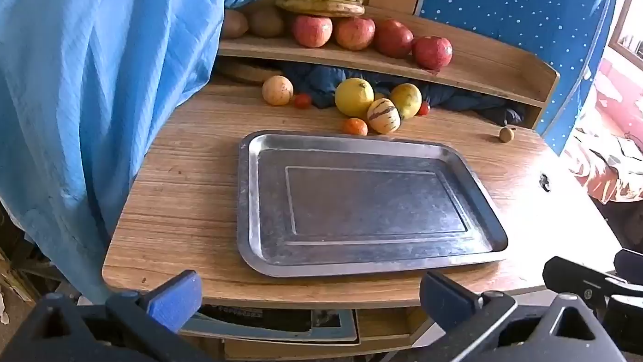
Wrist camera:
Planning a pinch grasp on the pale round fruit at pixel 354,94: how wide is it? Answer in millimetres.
Looks like 52 millimetres.

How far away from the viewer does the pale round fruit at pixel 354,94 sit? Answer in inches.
The pale round fruit at pixel 354,94 sits about 18.2 inches away.

